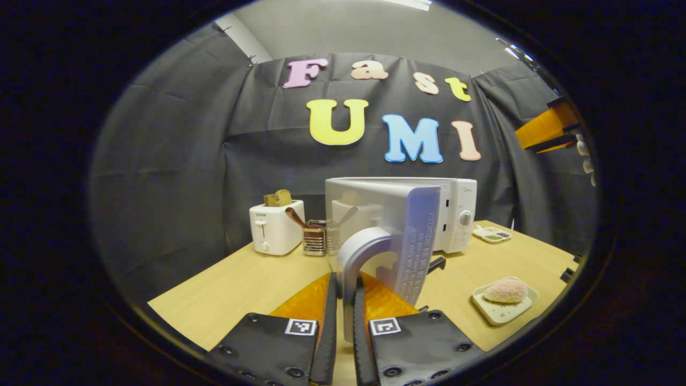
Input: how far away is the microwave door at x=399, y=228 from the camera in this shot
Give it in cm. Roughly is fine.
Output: Roughly 10 cm from the viewpoint.
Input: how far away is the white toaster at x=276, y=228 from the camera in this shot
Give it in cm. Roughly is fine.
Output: Roughly 48 cm from the viewpoint.
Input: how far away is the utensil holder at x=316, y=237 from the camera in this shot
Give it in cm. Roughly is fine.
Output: Roughly 52 cm from the viewpoint.
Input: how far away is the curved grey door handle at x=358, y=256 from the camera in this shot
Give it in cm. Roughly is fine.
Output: Roughly 11 cm from the viewpoint.
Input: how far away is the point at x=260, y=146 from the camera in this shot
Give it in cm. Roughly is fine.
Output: Roughly 81 cm from the viewpoint.
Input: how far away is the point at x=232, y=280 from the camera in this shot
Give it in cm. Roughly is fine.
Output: Roughly 31 cm from the viewpoint.
